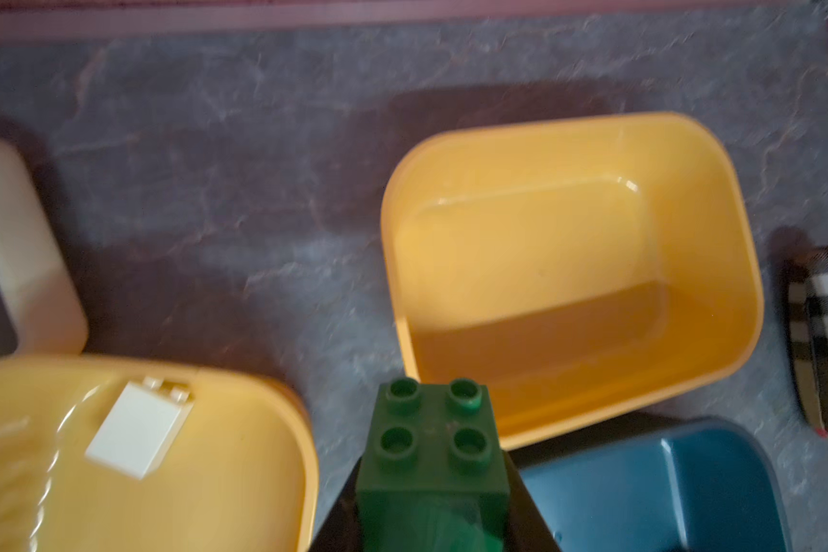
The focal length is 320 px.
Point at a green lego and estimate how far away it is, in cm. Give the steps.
Pixel: (432, 477)
Edges: (357, 477), (506, 477)
Span in the image = 506 - 357 = 149 px
True span: about 3.1 cm
Distance from the camera = focal length * true span / span in the image = 320 * 3.1 / 149 = 6.7 cm
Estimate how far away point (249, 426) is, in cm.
20.1
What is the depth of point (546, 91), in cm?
27.2
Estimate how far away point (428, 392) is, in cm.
8.8
